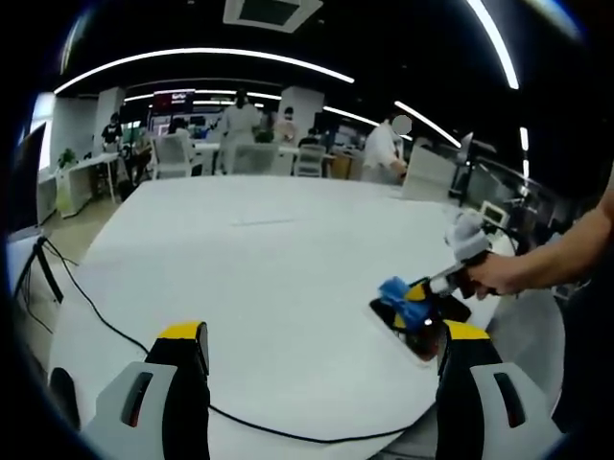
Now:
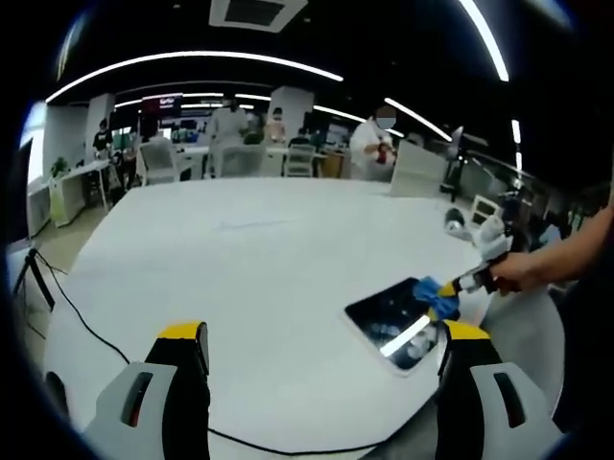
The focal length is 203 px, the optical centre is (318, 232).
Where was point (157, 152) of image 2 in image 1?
[170, 147]
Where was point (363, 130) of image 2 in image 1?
[378, 135]
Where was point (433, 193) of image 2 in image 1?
[441, 197]
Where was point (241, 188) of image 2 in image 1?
[255, 185]
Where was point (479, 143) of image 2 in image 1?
[487, 149]
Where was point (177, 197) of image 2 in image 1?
[188, 193]
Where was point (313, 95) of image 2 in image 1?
[323, 96]
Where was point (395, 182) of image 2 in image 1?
[407, 186]
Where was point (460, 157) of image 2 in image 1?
[468, 163]
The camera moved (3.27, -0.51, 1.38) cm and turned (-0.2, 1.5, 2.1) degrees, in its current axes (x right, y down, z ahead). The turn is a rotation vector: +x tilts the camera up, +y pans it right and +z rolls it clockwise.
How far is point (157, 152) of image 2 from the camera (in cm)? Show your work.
Match in image 1: (170, 147)
Lens distortion: too large to triangulate
Estimated depth ≈ 136.6 cm
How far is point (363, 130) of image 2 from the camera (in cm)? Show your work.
Match in image 1: (378, 135)
Lens distortion: too large to triangulate
Estimated depth ≈ 166.9 cm
